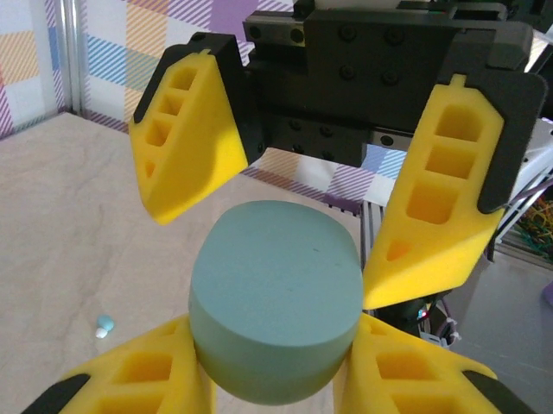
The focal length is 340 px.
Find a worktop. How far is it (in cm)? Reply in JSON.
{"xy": [70, 216], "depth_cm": 52.9}
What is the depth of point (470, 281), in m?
0.669
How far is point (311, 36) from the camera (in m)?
0.126
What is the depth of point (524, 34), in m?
0.092
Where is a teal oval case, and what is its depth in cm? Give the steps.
Position in the image: (275, 297)
Edge pixels: (190, 291), (360, 314)
Size in pixels = sqrt((360 - 190)**2 + (314 - 291)**2) = 172 px
Physical size ~ 3.4 cm
Depth = focal length * physical size / size in pixels = 340 * 3.4 / 172 = 6.7 cm
